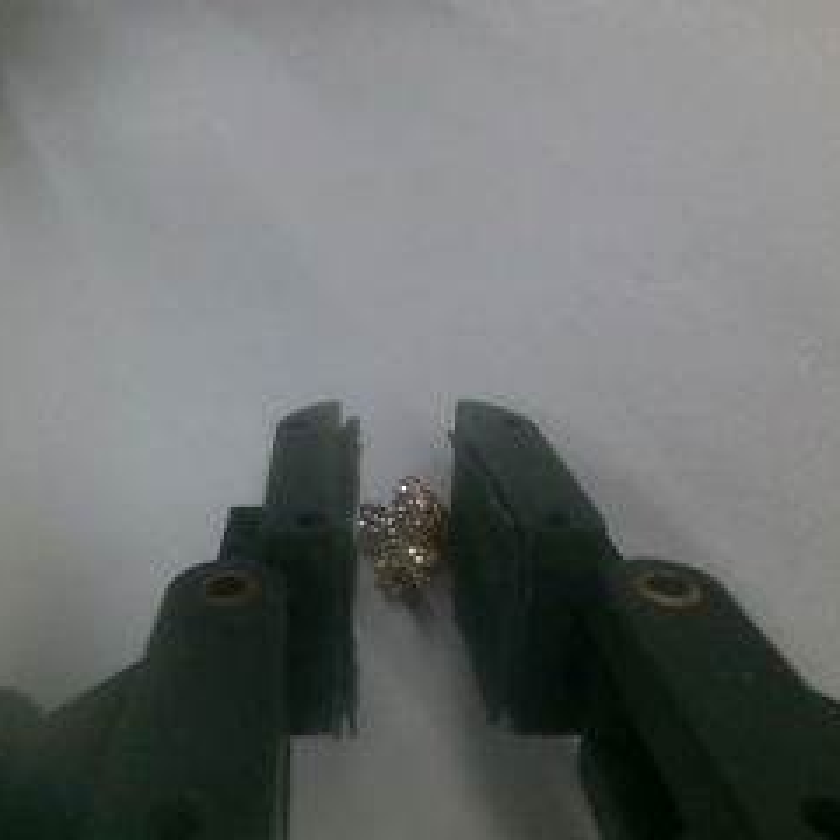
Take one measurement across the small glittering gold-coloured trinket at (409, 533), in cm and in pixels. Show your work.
Actual size ~ 1.0 cm
Opposite edges: (369, 554), (445, 516)
Apparent size = sqrt((445 - 369)**2 + (554 - 516)**2) = 85 px
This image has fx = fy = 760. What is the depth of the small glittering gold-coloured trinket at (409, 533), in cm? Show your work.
Distance = focal length * actual size / apparent size = 760 * 1.0 / 85 = 8.9 cm
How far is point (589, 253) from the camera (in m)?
0.137
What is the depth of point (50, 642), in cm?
12.0
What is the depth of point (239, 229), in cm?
16.0
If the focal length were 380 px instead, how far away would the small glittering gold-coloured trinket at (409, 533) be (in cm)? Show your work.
Distance = focal length * actual size / apparent size = 380 * 1.0 / 85 = 4.5 cm
